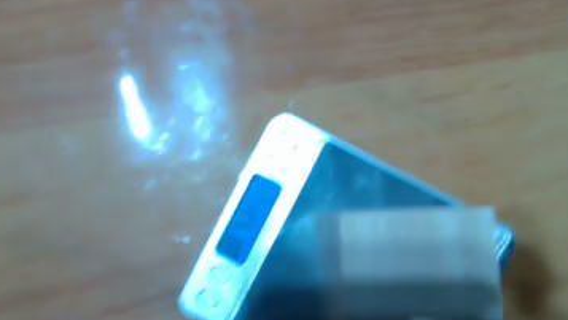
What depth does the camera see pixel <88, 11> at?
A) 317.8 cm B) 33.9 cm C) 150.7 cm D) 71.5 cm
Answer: B) 33.9 cm
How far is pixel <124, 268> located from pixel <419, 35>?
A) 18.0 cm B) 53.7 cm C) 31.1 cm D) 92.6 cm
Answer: A) 18.0 cm
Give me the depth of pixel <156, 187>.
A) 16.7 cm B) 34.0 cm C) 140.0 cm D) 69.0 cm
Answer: B) 34.0 cm
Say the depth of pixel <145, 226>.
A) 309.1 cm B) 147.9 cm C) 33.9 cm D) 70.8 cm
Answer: C) 33.9 cm
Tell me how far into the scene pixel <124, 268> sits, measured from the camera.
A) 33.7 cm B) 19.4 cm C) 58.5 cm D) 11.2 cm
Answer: A) 33.7 cm
